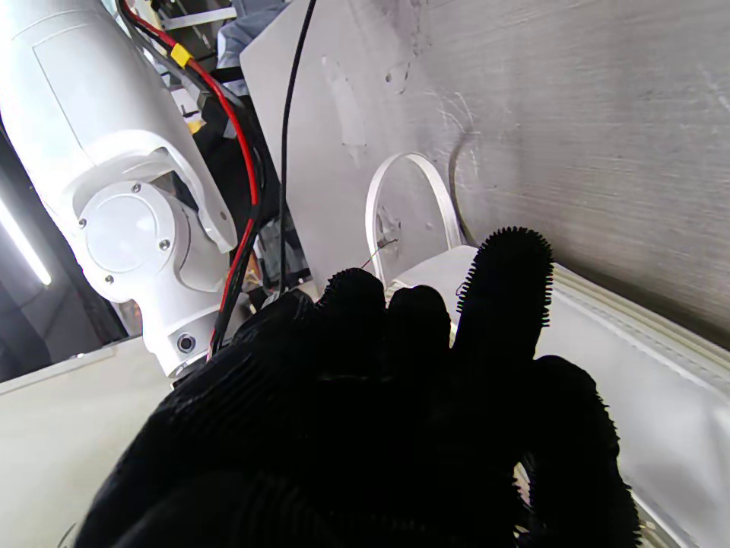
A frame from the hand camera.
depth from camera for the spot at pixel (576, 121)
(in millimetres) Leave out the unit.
207
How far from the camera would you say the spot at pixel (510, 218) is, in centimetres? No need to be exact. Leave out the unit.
27
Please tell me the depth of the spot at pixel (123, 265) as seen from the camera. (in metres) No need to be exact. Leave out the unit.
0.27
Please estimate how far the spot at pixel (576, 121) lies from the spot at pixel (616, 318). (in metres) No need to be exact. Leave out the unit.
0.09
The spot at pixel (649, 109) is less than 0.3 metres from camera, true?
yes
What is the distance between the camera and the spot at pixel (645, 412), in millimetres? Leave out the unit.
178
